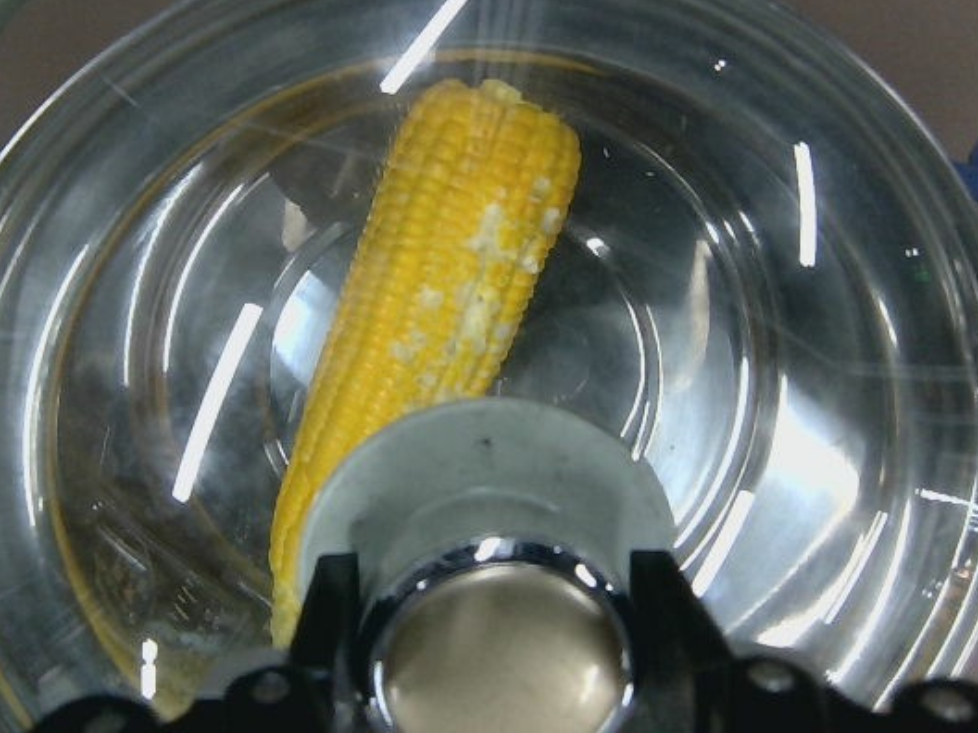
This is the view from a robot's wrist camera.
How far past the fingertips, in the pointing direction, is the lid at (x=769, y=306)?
80 millimeters from the fingertips.
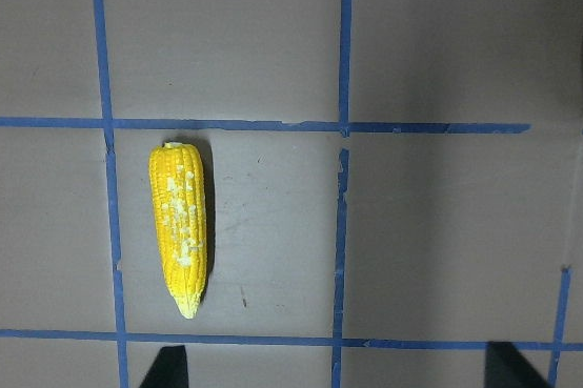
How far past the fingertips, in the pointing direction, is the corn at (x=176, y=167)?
297 millimeters from the fingertips.
